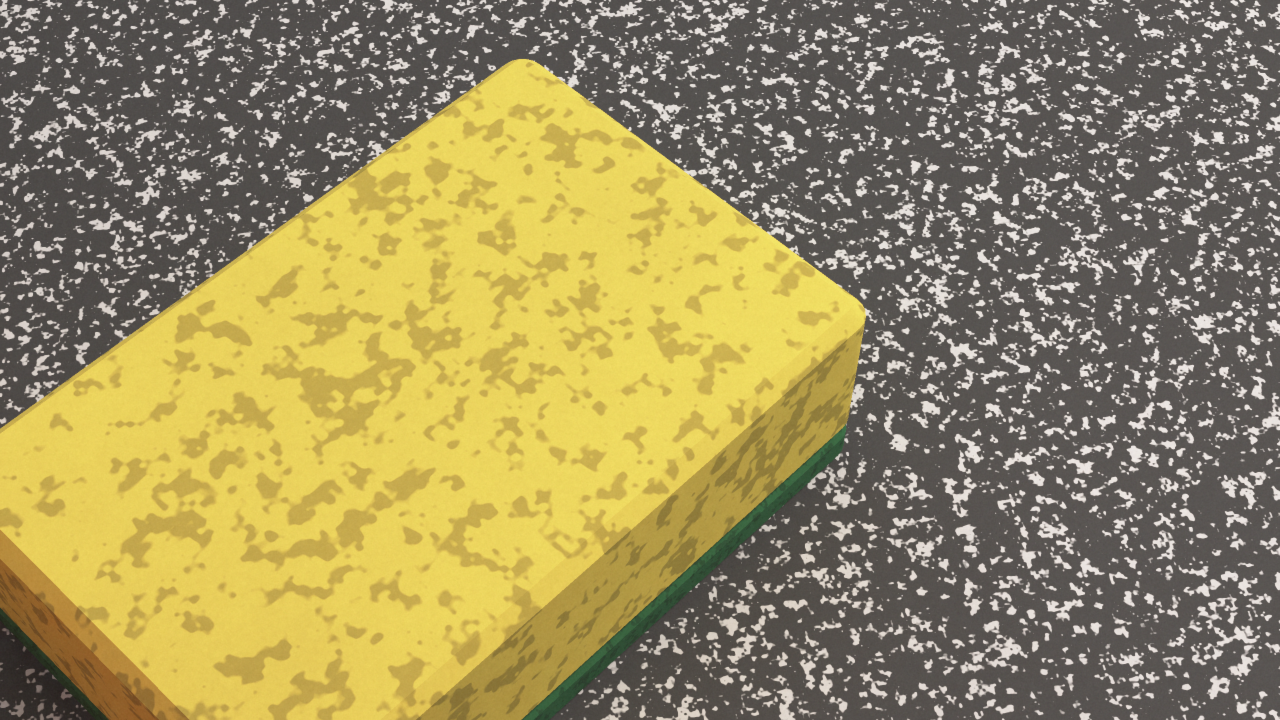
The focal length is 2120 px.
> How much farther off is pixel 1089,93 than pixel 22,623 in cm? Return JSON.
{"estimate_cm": 7.1}
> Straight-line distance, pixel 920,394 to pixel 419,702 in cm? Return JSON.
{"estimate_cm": 9.7}
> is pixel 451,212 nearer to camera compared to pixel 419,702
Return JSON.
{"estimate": false}
